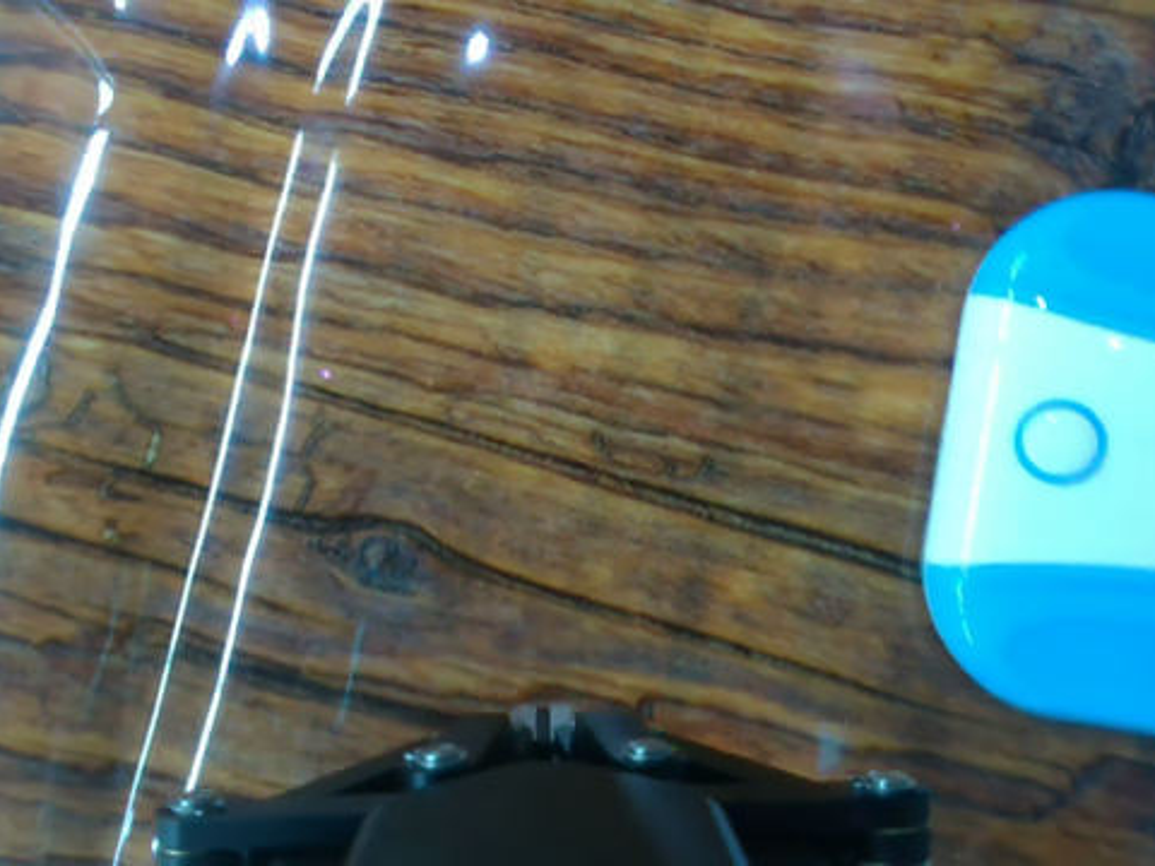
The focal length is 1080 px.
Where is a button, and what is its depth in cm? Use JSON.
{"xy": [1062, 434], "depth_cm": 33.0}
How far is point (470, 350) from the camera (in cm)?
36.6
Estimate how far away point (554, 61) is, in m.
0.37
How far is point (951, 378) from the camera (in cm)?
35.9
